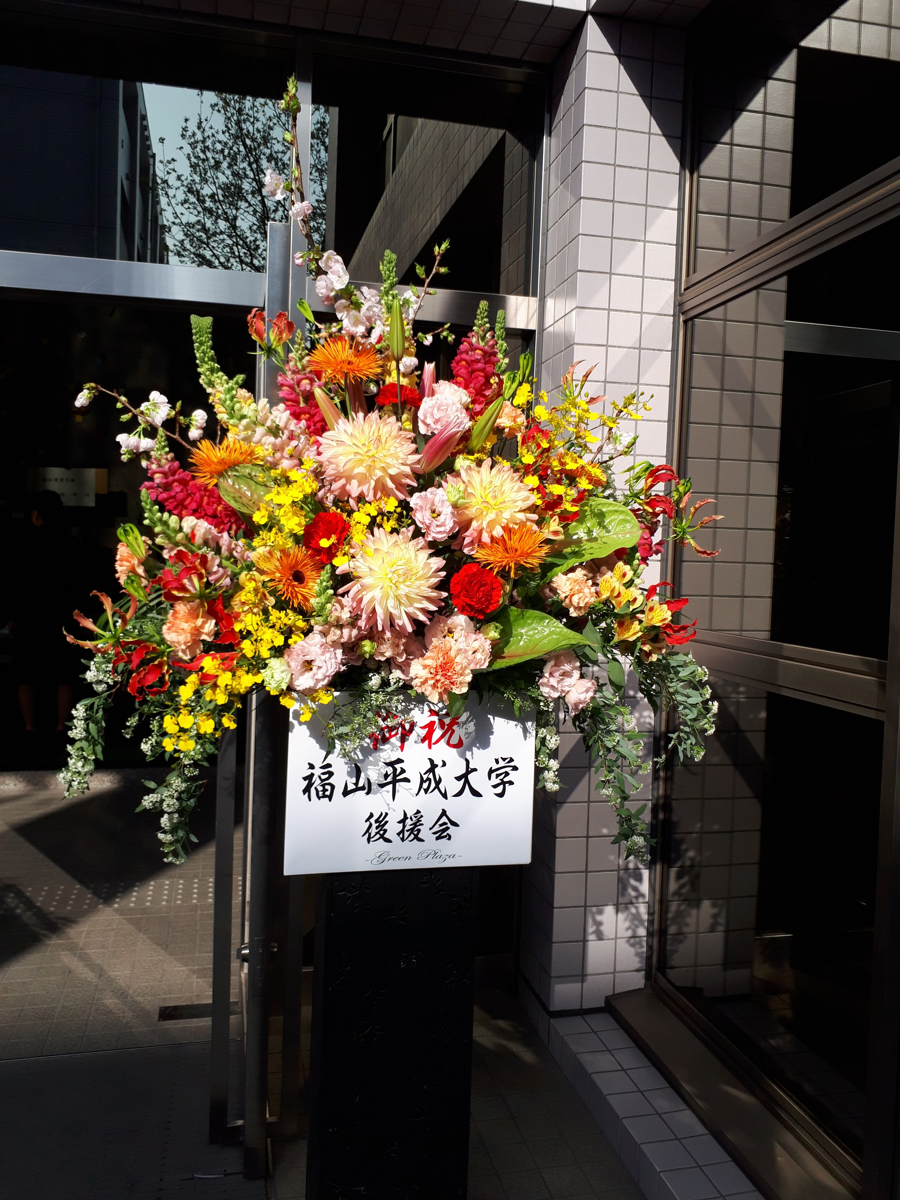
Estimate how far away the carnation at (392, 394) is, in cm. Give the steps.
Endpoints: (375, 396), (422, 398)
Actual size ≈ 7.8 cm
Size in pixels = √((422 − 375)² + (398 − 396)²) = 47 px
Focal length ≈ 940 px
Distance = focal length × actual size ÷ size in pixels = 940 × 7.8 ÷ 47 = 156.0 cm
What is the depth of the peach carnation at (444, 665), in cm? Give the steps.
Endpoints: (445, 637), (465, 695)
Actual size ≈ 7.9 cm
Size in pixels = √((465 − 445)² + (695 − 637)²) = 61 px
Distance = focal length × actual size ÷ size in pixels = 940 × 7.9 ÷ 61 = 121.7 cm
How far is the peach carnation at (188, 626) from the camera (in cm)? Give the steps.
Endpoints: (170, 610), (201, 651)
Actual size ≈ 7.8 cm
Size in pixels = √((201 − 170)² + (651 − 610)²) = 51 px
Distance = focal length × actual size ÷ size in pixels = 940 × 7.8 ÷ 51 = 143.8 cm
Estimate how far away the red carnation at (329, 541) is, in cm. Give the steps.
Endpoints: (342, 515), (312, 553)
Actual size ≈ 7.3 cm
Size in pixels = √((342 − 312)² + (553 − 515)²) = 48 px
Distance = focal length × actual size ÷ size in pixels = 940 × 7.3 ÷ 48 = 143.0 cm
